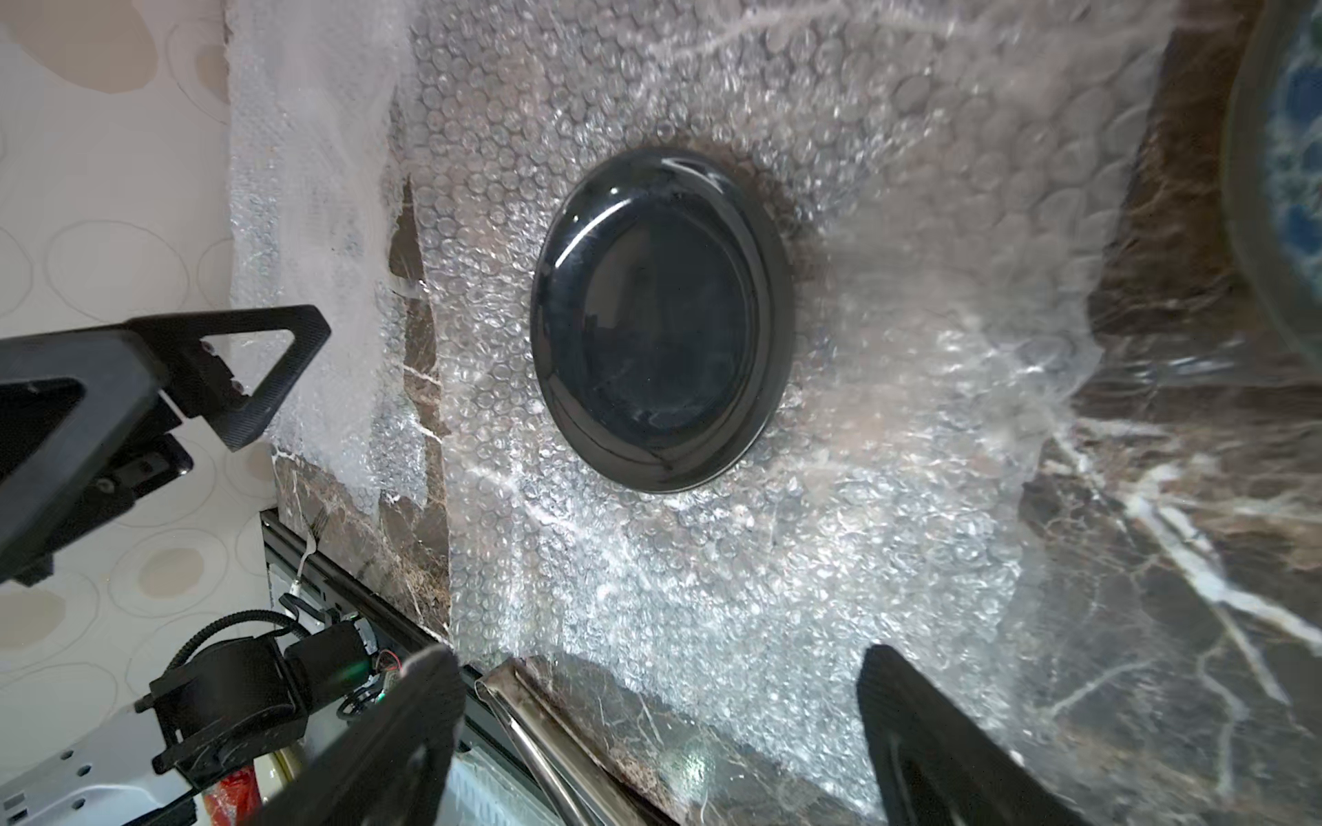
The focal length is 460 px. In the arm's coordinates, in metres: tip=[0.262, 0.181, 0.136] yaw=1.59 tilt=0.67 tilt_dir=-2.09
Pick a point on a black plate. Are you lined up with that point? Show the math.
Black plate: pixel (663, 294)
Spot straight below the gripper: (829, 499)
Gap right in the image ≈ -0.082 m
Gap up in the image ≈ 0.085 m
Image right, in the arm's axes = (cos(yaw), sin(yaw)) = (cos(1.59), sin(1.59)) = (-0.019, 1.000)
Image up, in the arm's axes = (-sin(yaw), cos(yaw)) = (-1.000, -0.019)
Move = gap right × image right + gap up × image up = -0.082 × (-0.019, 1.000) + 0.085 × (-1.000, -0.019) = (-0.083, -0.084) m
Goal = tip + move = (0.262, 0.181) + (-0.083, -0.084) = (0.179, 0.097) m
Length of the move = √((-0.083)² + (-0.084)²) = 0.118 m
Lined up (within 0.02 m)? 0.118 ≥ 0.02, so no
